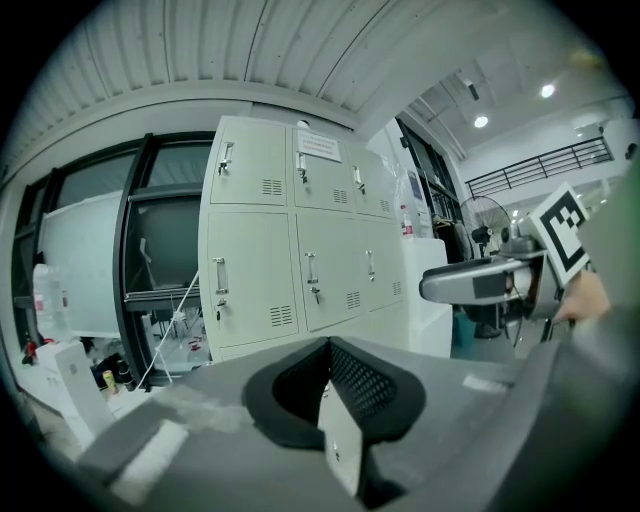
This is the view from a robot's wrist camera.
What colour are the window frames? The window frames are black.
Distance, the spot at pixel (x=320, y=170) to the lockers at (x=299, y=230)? about 30.1 cm
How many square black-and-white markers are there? There is one square black-and-white marker.
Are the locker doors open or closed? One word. Closed
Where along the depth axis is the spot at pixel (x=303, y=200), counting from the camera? about 54.2 cm
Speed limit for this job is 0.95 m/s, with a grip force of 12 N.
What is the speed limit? 0.95 m/s
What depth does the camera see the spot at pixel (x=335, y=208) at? about 60.3 cm
